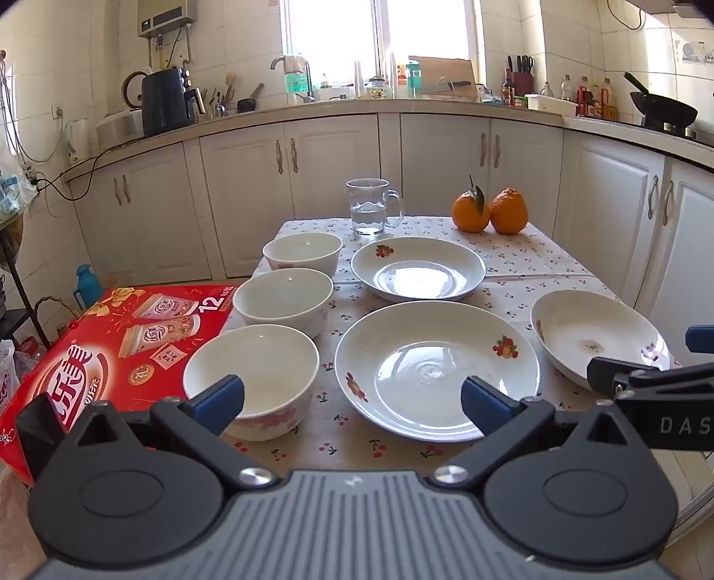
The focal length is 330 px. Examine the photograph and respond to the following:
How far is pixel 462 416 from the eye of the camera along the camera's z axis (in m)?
0.25

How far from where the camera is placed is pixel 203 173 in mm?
1263

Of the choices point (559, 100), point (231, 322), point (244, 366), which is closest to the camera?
point (244, 366)

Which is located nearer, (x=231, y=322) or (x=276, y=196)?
(x=231, y=322)

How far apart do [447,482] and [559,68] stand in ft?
6.38

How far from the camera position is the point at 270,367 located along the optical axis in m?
0.29

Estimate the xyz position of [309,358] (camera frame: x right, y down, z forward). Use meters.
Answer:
(-0.035, 0.048, 0.266)

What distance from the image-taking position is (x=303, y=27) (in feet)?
4.53

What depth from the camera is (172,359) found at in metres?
0.38

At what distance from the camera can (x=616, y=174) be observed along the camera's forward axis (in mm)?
860

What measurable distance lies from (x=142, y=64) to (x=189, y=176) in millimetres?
983

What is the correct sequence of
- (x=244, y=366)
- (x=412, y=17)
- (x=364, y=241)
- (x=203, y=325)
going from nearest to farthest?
(x=244, y=366) → (x=203, y=325) → (x=364, y=241) → (x=412, y=17)

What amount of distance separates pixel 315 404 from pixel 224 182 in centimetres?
128.2

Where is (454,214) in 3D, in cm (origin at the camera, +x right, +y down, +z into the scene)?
(20.1, -17.1, 63.0)

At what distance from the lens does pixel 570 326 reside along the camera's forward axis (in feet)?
1.11

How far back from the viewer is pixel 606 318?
33.0cm

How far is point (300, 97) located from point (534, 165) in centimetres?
117.4

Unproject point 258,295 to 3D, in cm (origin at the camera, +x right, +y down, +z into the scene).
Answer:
(-11.1, -0.5, 37.8)

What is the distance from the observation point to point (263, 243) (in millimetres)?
1446

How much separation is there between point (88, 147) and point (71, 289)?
29.79 inches

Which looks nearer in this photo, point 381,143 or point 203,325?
point 203,325

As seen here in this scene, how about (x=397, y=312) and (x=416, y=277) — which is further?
(x=416, y=277)

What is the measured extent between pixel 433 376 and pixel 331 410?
9.9 cm
